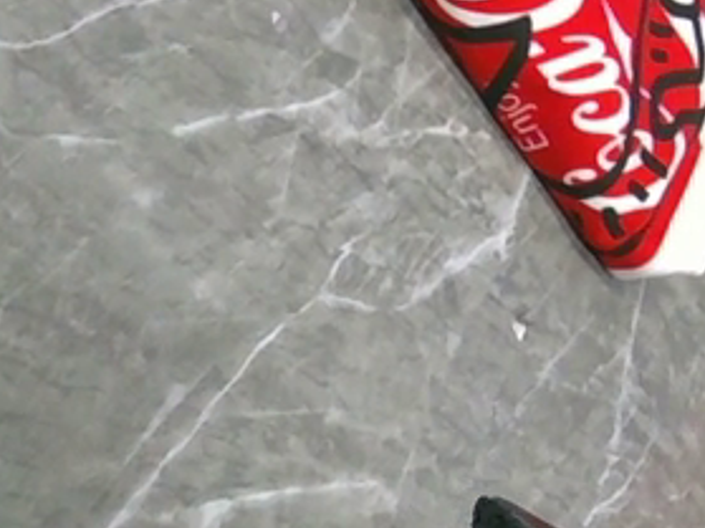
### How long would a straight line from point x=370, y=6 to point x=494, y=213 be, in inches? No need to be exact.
About 4 inches, straight-line.

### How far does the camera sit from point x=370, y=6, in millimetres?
Around 409 millimetres.

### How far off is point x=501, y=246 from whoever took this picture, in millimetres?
About 454 millimetres from the camera.

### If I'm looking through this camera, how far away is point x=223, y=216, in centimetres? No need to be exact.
About 35 centimetres from the camera.

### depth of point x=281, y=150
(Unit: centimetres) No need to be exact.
Depth: 37 centimetres.

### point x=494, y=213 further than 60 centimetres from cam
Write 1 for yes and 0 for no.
0

